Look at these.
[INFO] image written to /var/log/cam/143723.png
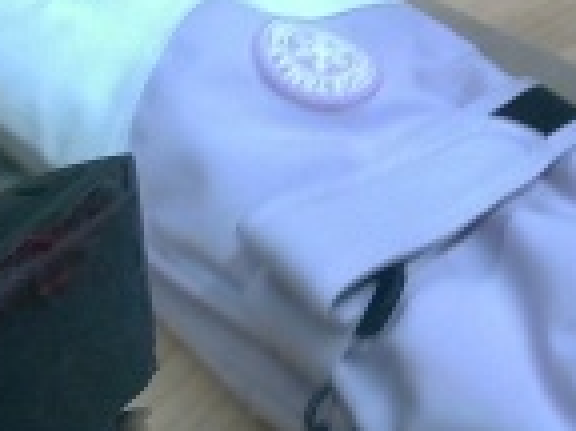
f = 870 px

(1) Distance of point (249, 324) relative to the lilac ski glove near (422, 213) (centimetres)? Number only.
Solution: 4.2
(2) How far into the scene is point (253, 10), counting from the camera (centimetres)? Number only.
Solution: 21.3
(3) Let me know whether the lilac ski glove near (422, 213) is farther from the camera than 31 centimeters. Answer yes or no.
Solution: no
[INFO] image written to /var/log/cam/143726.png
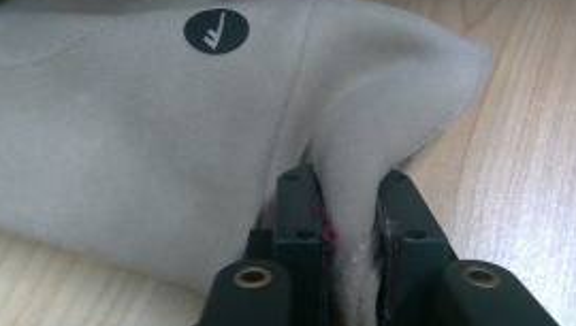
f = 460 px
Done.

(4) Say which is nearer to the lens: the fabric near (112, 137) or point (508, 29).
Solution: fabric near (112, 137)
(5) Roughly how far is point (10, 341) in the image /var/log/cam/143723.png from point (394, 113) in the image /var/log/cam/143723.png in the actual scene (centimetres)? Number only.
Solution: 13.3
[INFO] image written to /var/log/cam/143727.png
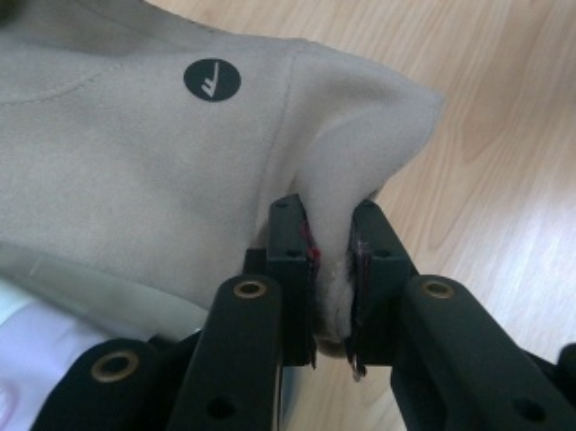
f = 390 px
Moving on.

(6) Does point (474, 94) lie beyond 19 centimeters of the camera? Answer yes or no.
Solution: yes
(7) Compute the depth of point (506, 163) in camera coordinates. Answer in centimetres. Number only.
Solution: 22.4
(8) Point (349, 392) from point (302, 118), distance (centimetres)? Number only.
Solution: 14.5
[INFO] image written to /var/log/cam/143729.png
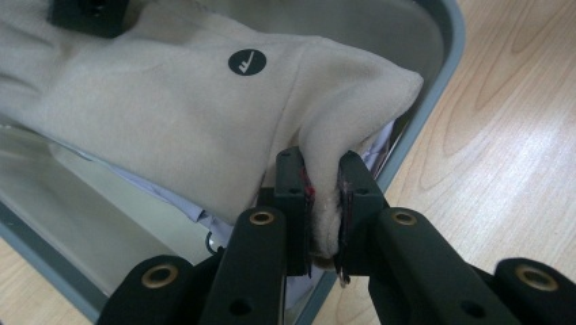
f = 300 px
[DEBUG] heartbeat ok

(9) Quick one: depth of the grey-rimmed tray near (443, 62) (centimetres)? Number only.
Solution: 12.0
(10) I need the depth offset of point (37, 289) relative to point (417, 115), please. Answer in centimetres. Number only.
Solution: 10.8
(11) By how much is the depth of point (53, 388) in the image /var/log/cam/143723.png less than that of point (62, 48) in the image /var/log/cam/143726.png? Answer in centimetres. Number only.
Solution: 4.9
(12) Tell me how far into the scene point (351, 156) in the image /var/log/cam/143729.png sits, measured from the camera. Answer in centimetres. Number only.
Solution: 9.6
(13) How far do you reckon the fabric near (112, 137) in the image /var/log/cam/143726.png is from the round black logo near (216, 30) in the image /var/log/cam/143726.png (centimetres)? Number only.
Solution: 4.1
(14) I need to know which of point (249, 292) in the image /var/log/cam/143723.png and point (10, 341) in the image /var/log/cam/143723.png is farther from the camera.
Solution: point (249, 292) in the image /var/log/cam/143723.png
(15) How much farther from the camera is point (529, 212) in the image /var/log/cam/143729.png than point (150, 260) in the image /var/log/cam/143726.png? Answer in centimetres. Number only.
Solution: 6.9
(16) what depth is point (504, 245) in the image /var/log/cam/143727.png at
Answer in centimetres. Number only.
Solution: 20.9
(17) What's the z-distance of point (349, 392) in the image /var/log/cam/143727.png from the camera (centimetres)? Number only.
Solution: 19.9
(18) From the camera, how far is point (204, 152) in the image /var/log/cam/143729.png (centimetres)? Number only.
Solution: 11.3
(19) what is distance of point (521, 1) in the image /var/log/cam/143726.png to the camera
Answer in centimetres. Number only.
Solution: 15.1
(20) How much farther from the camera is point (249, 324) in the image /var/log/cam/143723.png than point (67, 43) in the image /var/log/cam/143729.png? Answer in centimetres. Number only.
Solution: 4.3
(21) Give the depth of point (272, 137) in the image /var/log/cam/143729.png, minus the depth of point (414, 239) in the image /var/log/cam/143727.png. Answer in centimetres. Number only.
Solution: -10.8
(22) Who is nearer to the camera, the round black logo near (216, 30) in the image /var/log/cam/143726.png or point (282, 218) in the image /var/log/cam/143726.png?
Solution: point (282, 218) in the image /var/log/cam/143726.png
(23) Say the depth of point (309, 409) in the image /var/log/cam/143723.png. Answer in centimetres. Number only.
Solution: 17.0
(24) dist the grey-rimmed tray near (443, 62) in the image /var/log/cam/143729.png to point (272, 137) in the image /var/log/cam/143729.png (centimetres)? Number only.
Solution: 7.7
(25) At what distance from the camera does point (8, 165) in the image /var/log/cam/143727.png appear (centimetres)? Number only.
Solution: 11.8
